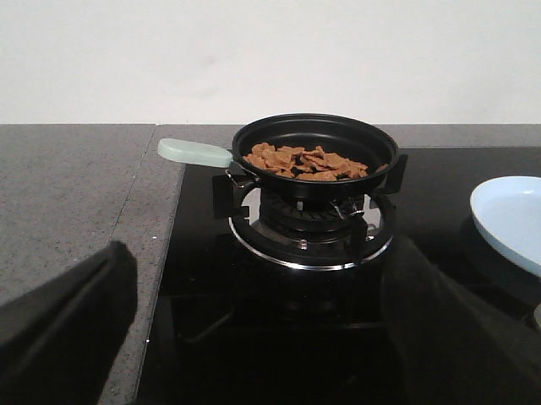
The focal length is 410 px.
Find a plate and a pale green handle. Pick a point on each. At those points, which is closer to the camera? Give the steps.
Plate: at (505, 202), depth ≈ 47.7 cm
Pale green handle: at (179, 151), depth ≈ 32.8 cm
Depths: 32.8 < 47.7
Answer: pale green handle
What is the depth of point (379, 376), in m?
0.295
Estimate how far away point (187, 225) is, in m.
0.439
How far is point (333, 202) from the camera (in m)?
0.375
